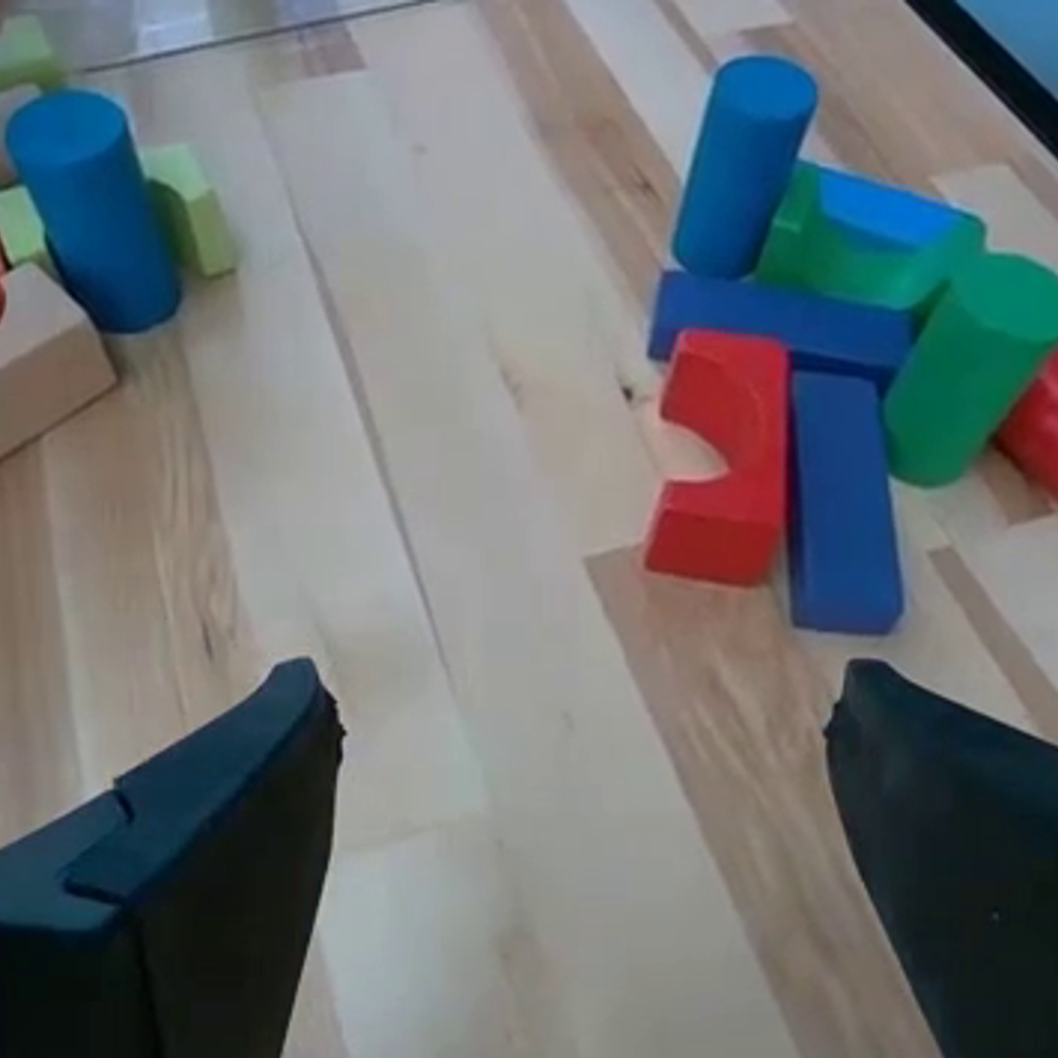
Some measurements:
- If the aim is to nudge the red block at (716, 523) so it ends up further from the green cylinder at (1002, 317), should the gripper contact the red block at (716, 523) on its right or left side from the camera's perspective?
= right
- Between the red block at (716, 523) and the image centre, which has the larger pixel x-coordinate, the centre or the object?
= the object
